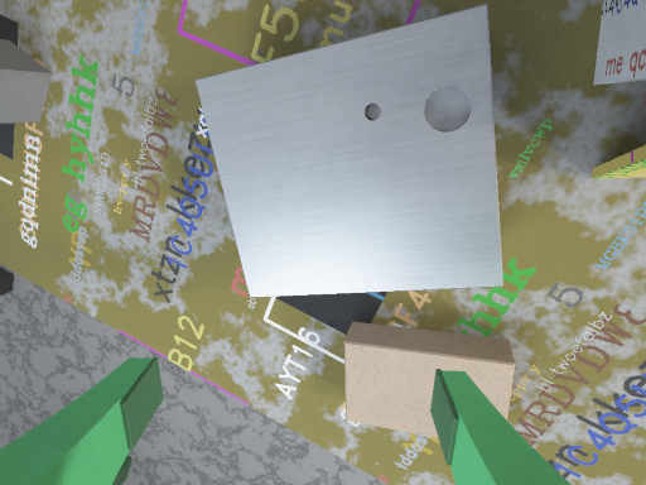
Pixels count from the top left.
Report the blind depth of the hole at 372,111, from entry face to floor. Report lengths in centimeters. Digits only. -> 0.7
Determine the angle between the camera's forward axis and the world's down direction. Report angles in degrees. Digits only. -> 25
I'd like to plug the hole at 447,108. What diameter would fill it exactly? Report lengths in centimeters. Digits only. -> 1.4
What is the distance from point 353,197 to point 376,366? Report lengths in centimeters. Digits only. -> 9.1
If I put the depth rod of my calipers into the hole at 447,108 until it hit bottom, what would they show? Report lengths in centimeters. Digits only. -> 0.6
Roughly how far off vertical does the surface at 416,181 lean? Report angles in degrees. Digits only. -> 90
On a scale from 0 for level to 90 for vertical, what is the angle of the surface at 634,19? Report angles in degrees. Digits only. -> 90
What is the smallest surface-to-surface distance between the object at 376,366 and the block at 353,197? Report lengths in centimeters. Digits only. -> 3.6
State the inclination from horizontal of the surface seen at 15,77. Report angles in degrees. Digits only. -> 89
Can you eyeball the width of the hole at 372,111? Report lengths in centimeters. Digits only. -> 0.6
